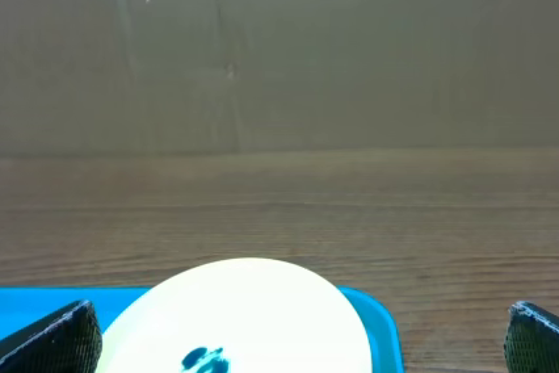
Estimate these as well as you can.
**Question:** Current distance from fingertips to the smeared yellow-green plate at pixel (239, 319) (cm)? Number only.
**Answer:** 24.4

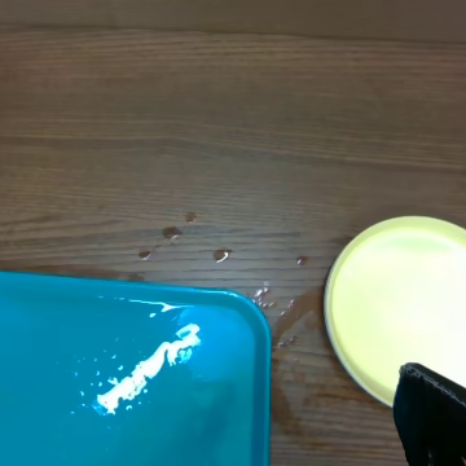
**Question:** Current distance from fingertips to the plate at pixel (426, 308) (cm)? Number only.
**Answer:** 39.4

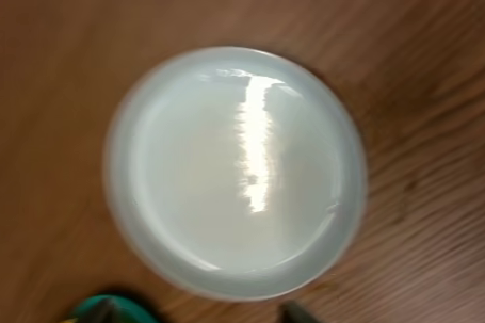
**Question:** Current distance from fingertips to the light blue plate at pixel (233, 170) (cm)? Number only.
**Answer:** 17.8

